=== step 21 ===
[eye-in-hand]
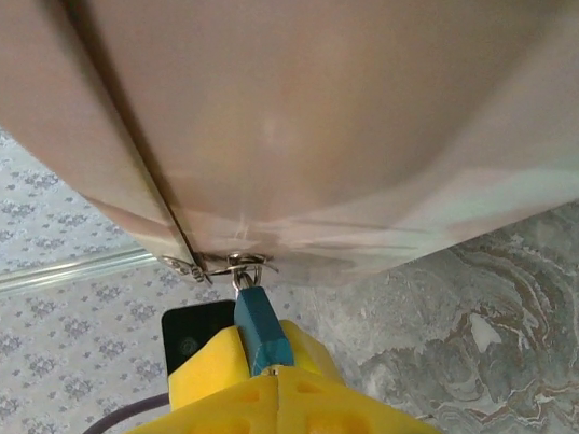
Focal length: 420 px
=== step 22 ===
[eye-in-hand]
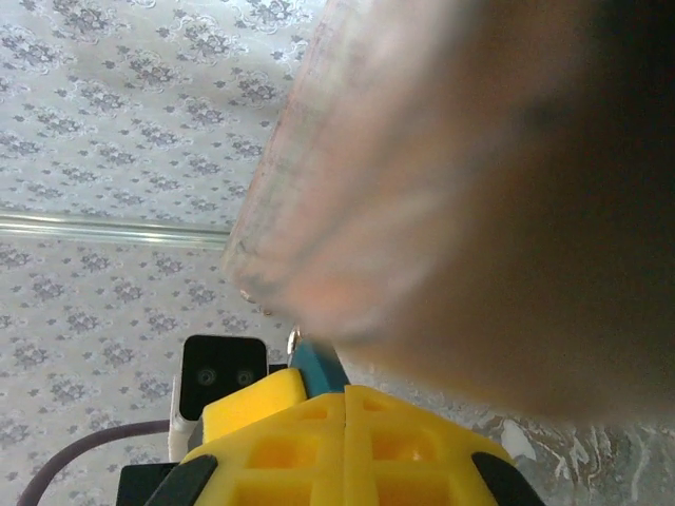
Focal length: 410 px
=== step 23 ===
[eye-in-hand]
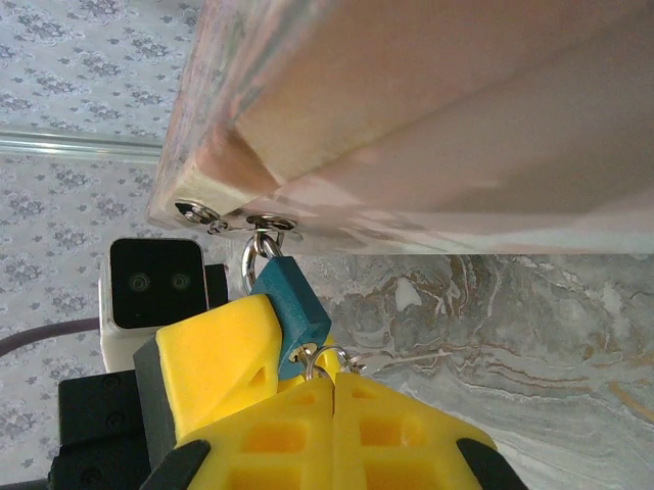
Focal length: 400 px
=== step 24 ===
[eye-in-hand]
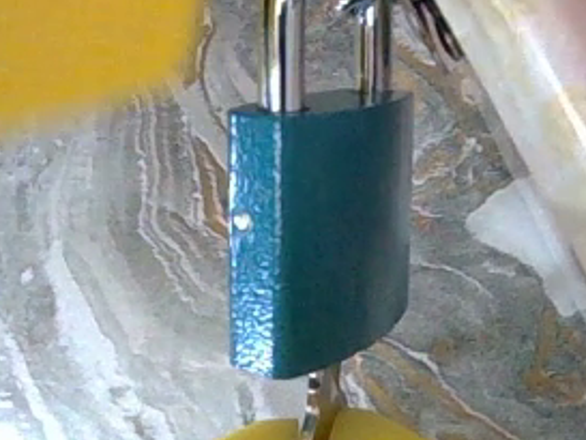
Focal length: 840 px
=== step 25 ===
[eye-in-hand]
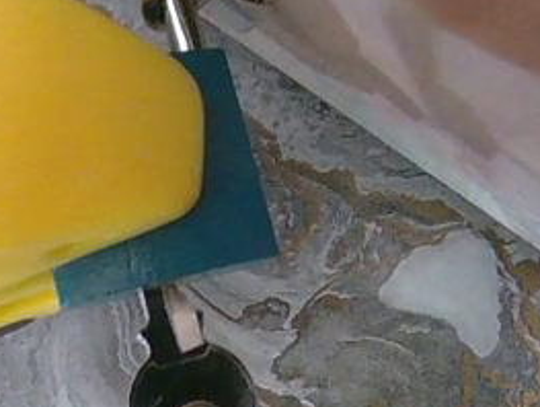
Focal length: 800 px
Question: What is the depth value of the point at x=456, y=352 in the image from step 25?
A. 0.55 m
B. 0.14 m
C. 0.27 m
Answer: B. 0.14 m

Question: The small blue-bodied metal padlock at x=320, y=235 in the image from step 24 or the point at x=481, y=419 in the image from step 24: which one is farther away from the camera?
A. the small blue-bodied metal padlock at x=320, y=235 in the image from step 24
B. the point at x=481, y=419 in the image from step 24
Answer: B. the point at x=481, y=419 in the image from step 24

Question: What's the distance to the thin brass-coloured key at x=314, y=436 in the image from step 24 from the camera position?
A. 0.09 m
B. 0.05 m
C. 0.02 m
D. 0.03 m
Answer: A. 0.09 m

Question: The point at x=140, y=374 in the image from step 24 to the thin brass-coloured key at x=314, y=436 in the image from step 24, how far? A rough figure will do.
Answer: 0.06 m.

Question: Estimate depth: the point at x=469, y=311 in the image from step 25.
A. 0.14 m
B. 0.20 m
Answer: A. 0.14 m

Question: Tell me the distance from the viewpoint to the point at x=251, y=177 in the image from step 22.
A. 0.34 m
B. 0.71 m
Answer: B. 0.71 m

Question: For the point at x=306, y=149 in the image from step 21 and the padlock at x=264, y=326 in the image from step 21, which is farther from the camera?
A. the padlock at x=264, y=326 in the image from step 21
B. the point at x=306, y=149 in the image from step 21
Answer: A. the padlock at x=264, y=326 in the image from step 21

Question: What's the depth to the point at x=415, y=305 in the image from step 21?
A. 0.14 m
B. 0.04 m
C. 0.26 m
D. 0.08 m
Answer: C. 0.26 m

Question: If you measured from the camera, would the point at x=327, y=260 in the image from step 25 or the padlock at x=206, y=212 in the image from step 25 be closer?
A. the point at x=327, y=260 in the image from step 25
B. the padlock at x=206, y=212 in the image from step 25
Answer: B. the padlock at x=206, y=212 in the image from step 25

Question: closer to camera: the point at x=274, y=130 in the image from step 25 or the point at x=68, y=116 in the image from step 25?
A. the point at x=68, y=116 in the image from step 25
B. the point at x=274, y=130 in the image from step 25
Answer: A. the point at x=68, y=116 in the image from step 25

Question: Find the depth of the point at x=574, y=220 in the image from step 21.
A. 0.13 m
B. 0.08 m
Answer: A. 0.13 m

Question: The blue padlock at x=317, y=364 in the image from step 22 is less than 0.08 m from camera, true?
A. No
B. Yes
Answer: A. No

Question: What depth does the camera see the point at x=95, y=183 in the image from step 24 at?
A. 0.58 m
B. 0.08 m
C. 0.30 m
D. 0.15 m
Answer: D. 0.15 m

